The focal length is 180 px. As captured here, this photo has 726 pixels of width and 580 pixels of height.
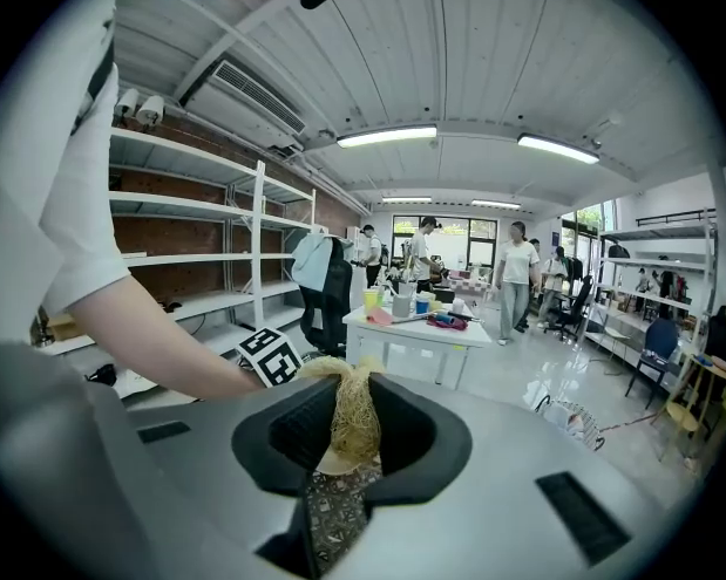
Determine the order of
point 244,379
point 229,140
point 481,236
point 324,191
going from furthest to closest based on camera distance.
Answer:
point 481,236
point 324,191
point 229,140
point 244,379

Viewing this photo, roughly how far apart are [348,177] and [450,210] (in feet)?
10.072

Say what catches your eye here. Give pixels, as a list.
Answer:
- scrubber (353, 424)

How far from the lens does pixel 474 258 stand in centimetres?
472.5

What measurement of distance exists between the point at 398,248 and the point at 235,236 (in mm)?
4328

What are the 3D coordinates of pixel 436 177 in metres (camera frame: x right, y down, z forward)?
(1.606, -2.411, 3.269)

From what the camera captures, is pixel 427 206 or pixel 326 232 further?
pixel 427 206

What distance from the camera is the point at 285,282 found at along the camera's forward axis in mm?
2433

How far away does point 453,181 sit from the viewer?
3244 mm

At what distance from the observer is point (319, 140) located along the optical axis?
7.069 feet

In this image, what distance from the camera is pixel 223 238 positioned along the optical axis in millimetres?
1708

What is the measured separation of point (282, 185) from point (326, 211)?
2.127 metres

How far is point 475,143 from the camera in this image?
1904 millimetres

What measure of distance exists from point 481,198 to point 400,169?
2229 millimetres

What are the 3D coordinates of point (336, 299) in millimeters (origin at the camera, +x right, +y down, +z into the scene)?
(-189, 66, 1225)

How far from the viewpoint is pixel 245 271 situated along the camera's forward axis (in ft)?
6.897

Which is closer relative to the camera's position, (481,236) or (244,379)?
(244,379)

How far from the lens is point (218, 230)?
5.463 feet
